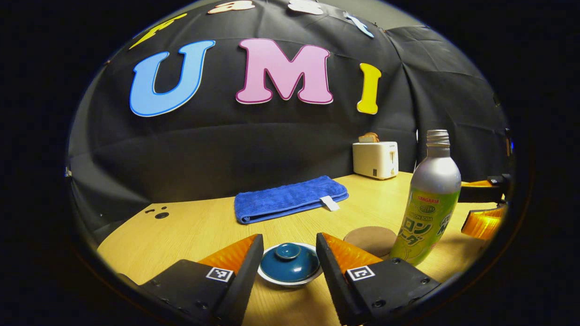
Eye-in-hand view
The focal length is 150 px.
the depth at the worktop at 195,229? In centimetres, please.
The depth is 26.8 centimetres.
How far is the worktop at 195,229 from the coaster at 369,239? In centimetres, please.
I get 36.4 centimetres.
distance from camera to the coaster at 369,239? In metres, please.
The camera is 0.203 metres from the coaster at 369,239.
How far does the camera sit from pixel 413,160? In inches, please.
Its depth is about 32.3 inches.
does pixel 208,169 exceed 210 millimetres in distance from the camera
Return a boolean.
true
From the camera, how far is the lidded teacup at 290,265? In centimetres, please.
11.3 centimetres, roughly.
